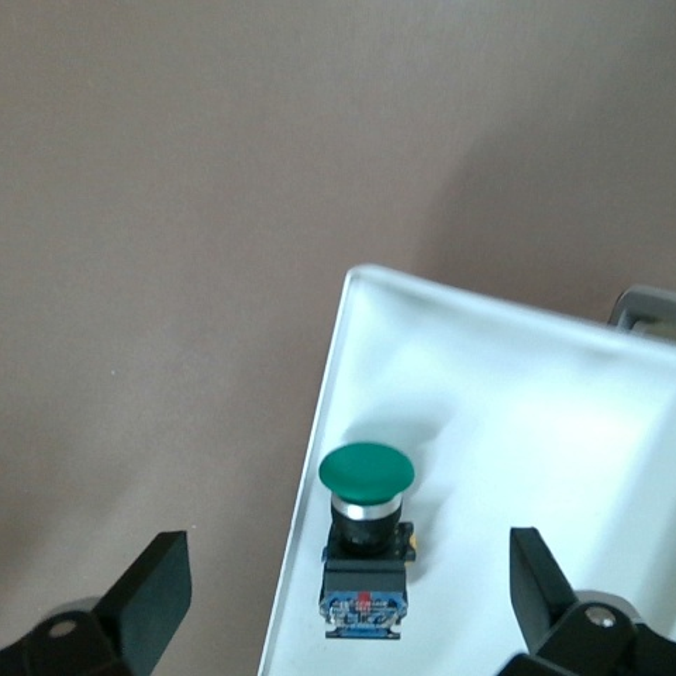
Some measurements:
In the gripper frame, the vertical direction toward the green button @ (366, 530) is down.
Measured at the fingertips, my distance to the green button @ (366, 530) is 5.8 cm.
